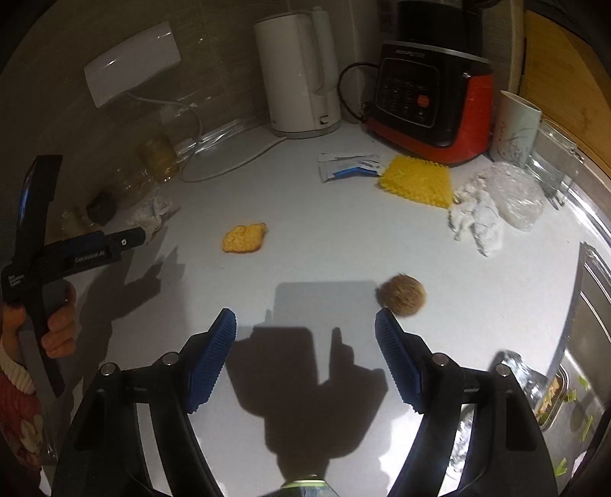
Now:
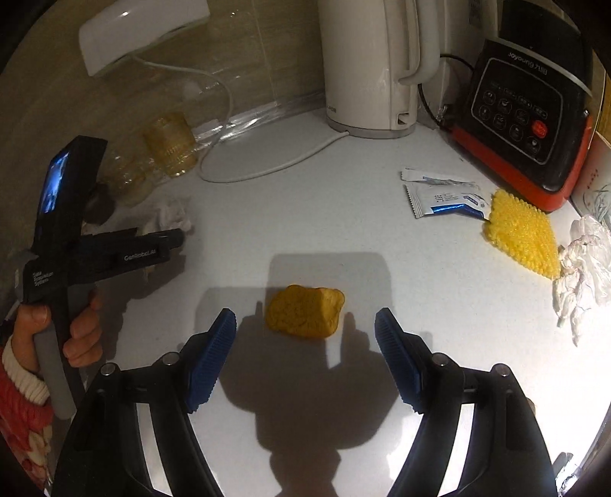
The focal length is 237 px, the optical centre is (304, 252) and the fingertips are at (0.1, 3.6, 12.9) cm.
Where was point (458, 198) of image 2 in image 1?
[353, 164]
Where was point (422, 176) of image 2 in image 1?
[334, 157]
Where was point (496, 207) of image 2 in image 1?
[390, 166]
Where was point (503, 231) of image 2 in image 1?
[389, 179]
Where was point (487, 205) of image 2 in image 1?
[382, 166]
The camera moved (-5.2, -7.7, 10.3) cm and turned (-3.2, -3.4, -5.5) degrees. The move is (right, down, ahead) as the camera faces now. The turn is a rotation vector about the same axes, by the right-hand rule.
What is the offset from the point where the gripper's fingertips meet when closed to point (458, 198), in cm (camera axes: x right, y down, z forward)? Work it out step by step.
Match in image 1: (353, 164)
Lens distortion: too large to triangulate
Depth by eye ≈ 19.0 cm
Right of the camera ≈ 14.9 cm
Down from the camera ≈ -5.2 cm
Offset = (right, down, depth) - fingertips = (14.9, -5.2, 19.0) - (0.1, 3.6, 12.9) = (14.8, -8.8, 6.1) cm
Between the fingers? no
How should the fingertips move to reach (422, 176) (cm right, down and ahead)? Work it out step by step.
Match in image 1: (334, 157)
Lens distortion: too large to triangulate
Depth by eye ≈ 23.5 cm
Right of the camera ≈ 13.4 cm
Down from the camera ≈ -8.6 cm
Offset = (right, down, depth) - fingertips = (13.4, -8.6, 23.5) - (0.1, 3.6, 12.9) = (13.3, -12.2, 10.6) cm
Between the fingers? no
